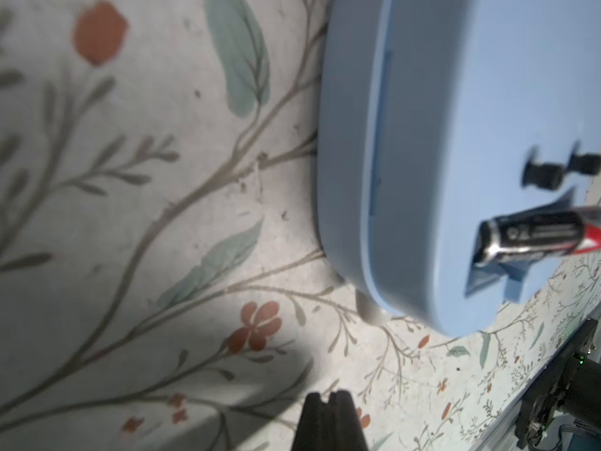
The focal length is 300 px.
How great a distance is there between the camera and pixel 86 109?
2.08 inches

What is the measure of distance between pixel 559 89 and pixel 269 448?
121 mm

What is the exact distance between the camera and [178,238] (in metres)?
0.065

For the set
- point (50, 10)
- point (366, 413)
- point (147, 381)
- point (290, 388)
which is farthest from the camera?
point (366, 413)

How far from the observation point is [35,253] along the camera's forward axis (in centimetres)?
5.4

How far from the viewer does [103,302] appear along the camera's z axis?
6.1 centimetres

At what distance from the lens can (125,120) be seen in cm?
5.6

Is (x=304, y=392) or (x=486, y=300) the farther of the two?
(x=304, y=392)

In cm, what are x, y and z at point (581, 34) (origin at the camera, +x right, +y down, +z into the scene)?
(6.4, -4.0, 6.5)

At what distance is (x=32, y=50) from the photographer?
4.8cm

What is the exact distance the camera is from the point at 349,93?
0.204ft

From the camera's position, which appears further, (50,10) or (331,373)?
(331,373)

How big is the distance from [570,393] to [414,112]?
15.94 inches

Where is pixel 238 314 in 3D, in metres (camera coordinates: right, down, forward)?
(-0.015, 0.021, 0.077)

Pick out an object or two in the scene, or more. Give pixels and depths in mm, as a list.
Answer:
- alarm [476,106]: 50 mm
- battery [546,239]: 73 mm

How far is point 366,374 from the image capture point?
11.5cm

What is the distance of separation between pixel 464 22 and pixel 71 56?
0.200ft

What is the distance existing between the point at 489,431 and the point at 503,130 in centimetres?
27.6
